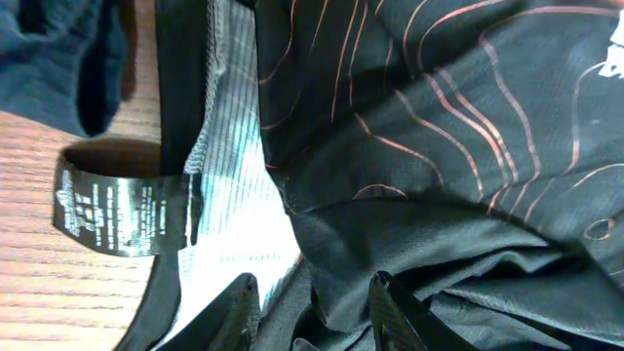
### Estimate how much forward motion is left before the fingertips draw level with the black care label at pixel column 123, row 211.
0.015 metres

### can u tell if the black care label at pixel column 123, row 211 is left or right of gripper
Left

